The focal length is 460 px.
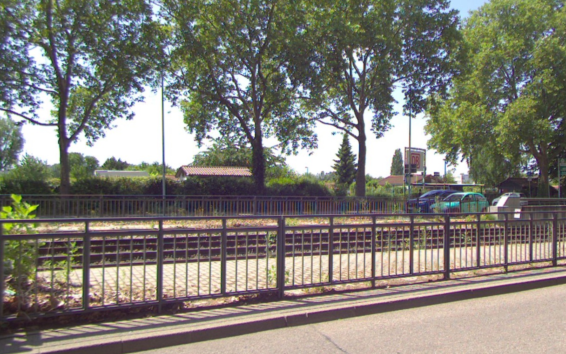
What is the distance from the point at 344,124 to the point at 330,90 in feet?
11.0

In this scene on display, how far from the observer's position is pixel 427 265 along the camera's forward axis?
6.72 metres

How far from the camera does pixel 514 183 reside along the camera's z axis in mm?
52836

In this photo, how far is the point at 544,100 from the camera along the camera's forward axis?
44293mm

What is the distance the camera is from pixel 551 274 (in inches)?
285

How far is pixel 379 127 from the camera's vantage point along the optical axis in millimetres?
39779

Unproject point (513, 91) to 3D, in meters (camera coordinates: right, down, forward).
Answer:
(24.90, -8.89, 49.11)

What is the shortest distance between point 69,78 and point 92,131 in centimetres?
373

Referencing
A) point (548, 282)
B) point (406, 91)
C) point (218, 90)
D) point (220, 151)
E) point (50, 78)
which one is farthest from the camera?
point (220, 151)

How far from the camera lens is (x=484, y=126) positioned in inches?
1794

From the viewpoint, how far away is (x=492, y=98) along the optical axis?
157 ft

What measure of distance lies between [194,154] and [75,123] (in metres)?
20.1

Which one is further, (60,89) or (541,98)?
(541,98)

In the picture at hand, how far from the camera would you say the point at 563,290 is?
6.60 metres

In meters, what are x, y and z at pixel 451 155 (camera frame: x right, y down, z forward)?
(19.52, -2.41, 52.51)

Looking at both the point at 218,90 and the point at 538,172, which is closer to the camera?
the point at 218,90

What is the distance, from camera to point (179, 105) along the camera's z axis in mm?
36448

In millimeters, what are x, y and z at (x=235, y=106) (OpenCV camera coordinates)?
(-3645, -5272, 35960)

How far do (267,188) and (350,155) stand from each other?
41.6m

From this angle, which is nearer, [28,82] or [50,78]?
[50,78]

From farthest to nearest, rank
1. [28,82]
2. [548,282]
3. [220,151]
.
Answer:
[220,151], [28,82], [548,282]

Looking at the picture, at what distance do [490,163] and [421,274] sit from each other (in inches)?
2070

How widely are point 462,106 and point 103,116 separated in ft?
108
